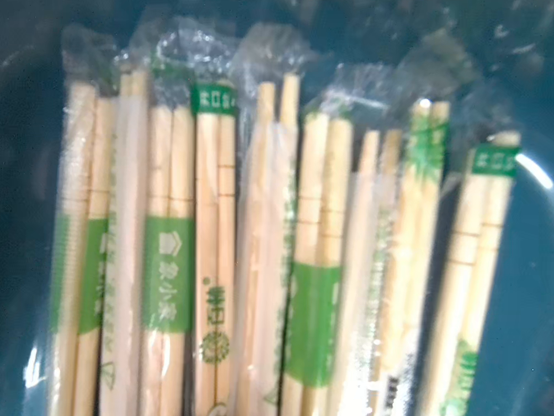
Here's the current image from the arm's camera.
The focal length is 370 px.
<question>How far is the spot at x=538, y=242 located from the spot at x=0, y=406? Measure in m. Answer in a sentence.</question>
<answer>distance from the spot at x=538, y=242 to the spot at x=0, y=406 is roughly 0.143 m</answer>
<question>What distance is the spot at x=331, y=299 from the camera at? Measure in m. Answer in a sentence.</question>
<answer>The spot at x=331, y=299 lies at roughly 0.083 m from the camera.</answer>
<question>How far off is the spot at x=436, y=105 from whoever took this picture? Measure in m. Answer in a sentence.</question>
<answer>The spot at x=436, y=105 sits 0.088 m from the camera.</answer>
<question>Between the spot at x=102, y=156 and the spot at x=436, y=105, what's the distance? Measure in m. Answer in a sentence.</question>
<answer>The spot at x=436, y=105 lies at a distance from the spot at x=102, y=156 of about 0.073 m.</answer>
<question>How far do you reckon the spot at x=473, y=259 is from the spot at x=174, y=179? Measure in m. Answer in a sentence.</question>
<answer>A string stretched from the spot at x=473, y=259 to the spot at x=174, y=179 would measure 0.068 m.</answer>
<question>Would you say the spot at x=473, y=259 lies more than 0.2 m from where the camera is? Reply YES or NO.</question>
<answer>NO</answer>
